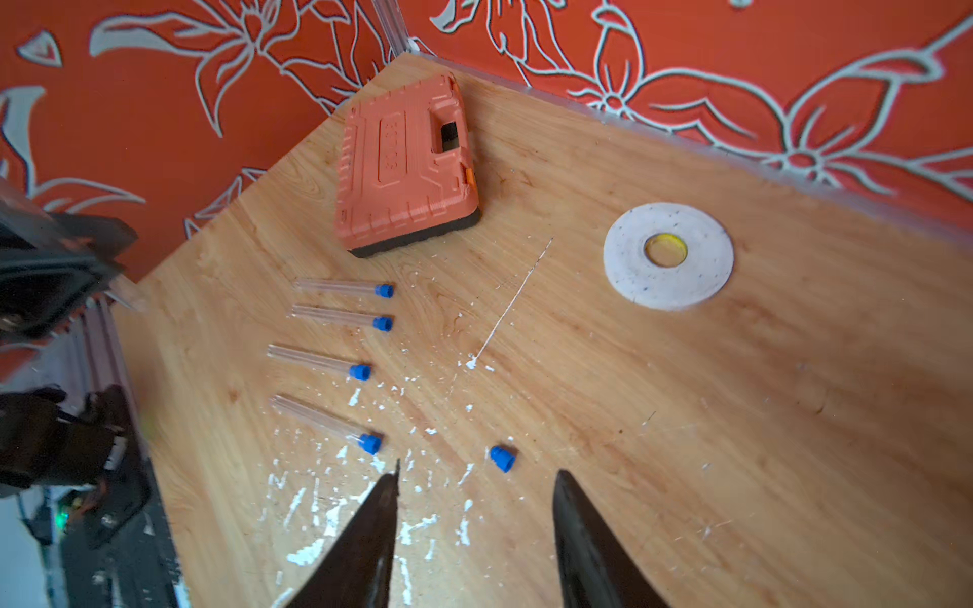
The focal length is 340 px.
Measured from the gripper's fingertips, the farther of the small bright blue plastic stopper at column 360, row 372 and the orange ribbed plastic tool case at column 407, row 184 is the orange ribbed plastic tool case.
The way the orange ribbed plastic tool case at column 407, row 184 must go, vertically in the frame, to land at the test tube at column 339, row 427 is down.
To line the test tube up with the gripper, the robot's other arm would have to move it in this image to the right.
